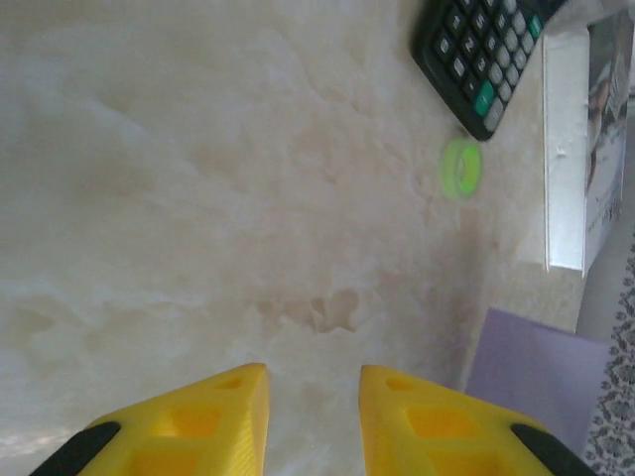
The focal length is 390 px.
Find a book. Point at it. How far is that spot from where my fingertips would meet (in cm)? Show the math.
Where the fingertips would meet: pixel (314, 383), depth ≈ 9.4 cm
Book: pixel (585, 59), depth ≈ 35.8 cm
Ahead = object depth − fingertip depth = 35.8 − 9.4 = 26.4 cm
Right of the fingertips ≈ 25.4 cm
Down from the fingertips ≈ -20.4 cm
Total distance = √(ahead² + right² + down²) = √(26.4² + 25.4² + (-20.4)²) = 41.9 cm
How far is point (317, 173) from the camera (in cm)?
20.6
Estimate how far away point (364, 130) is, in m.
0.226
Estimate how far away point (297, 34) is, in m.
0.185
